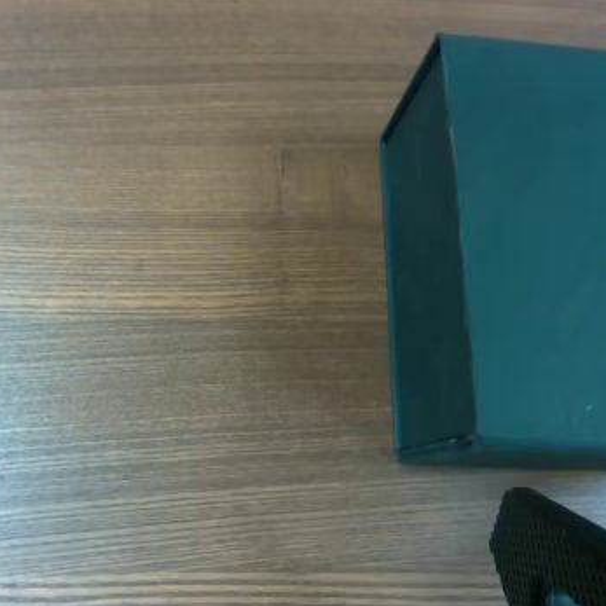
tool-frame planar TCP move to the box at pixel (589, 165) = right by 149 mm and up by 25 mm
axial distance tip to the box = 168 mm
